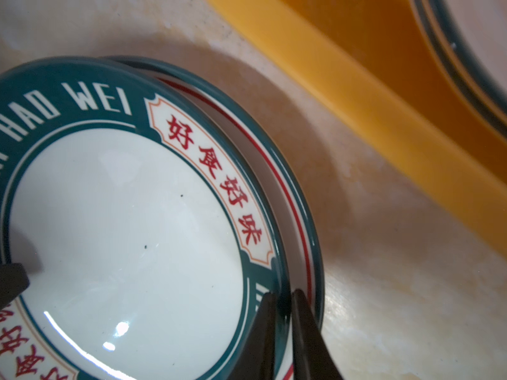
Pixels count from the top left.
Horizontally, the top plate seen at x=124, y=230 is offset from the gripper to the left.
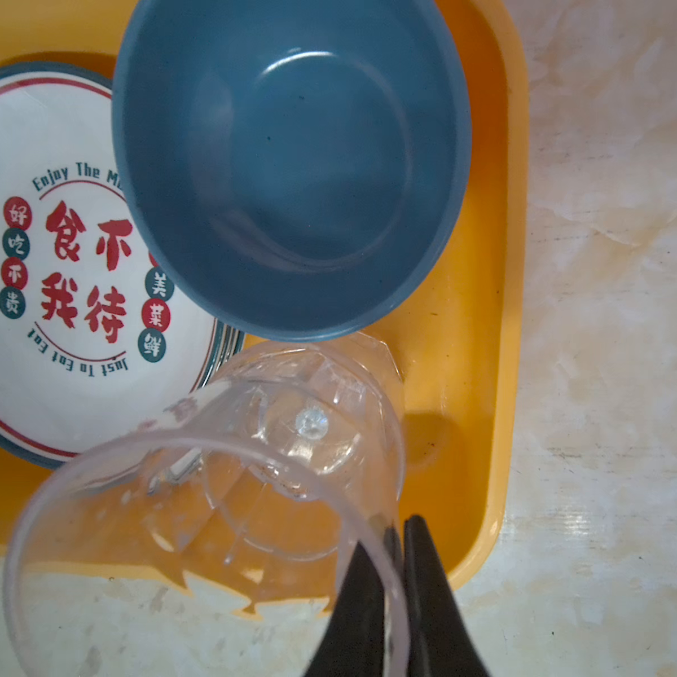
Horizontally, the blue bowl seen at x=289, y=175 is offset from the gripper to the left.
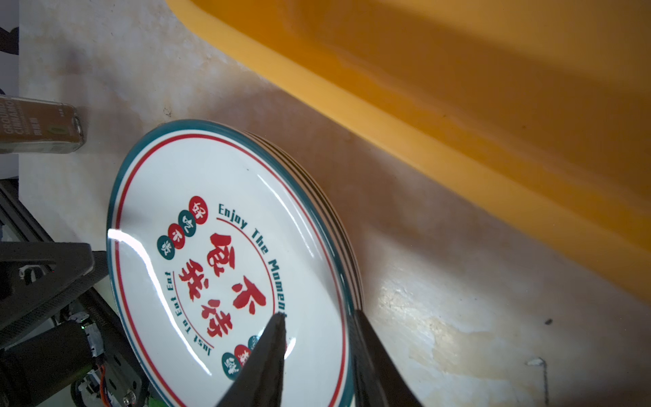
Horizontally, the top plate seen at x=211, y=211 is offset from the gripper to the left.
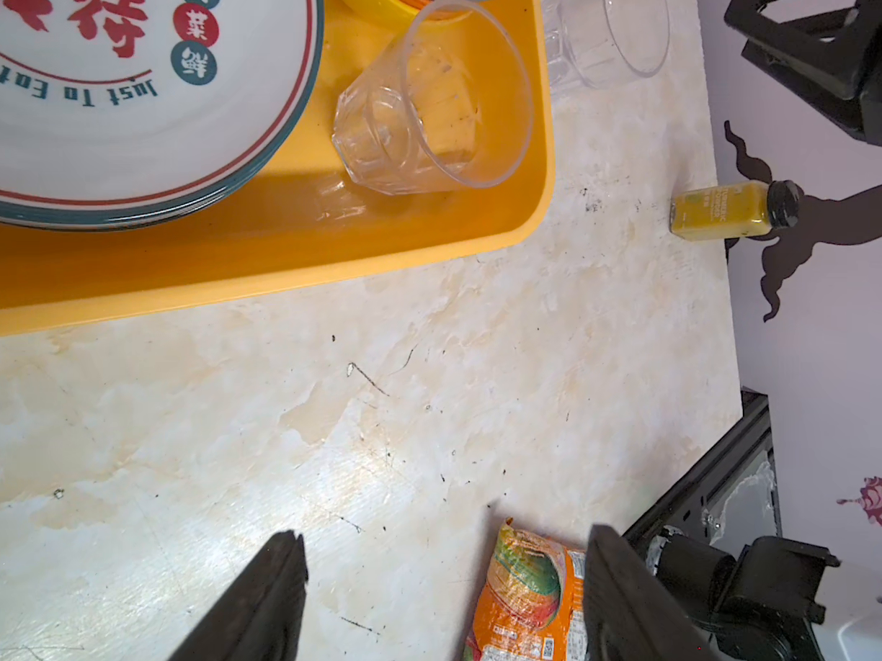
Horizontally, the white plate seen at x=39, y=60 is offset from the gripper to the left.
